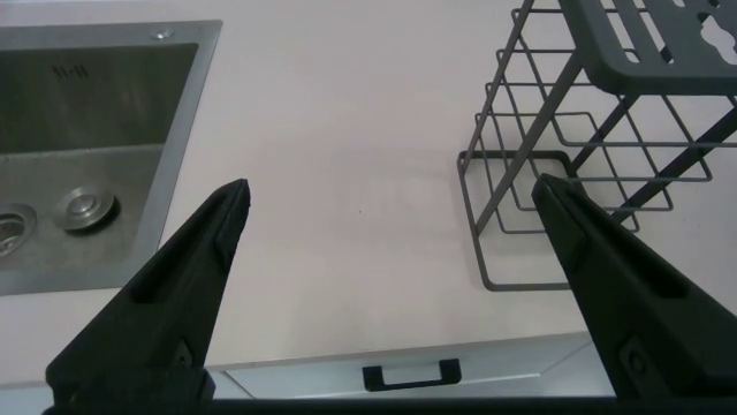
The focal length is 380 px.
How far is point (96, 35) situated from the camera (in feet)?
1.755

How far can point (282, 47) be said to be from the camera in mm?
526

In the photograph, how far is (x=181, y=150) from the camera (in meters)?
0.402

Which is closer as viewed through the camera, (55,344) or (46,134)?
(55,344)

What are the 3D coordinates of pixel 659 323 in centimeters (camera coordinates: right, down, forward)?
(6.0, 2.3, 7.6)

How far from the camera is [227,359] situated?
290 millimetres

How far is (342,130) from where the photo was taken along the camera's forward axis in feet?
1.417

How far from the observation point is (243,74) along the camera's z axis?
48.6 cm

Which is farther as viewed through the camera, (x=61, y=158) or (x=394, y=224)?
(x=61, y=158)

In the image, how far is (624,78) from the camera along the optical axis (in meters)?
0.174

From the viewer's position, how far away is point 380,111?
0.455m

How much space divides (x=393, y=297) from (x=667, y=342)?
0.833 ft

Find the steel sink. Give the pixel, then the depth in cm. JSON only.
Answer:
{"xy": [183, 127], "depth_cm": 42.3}

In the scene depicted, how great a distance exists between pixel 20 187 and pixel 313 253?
0.588 metres

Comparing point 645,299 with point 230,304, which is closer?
point 645,299

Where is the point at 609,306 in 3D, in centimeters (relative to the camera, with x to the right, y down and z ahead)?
(6.0, 2.3, 9.3)

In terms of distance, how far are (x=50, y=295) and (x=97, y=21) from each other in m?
0.444

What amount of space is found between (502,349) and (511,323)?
0.105 ft
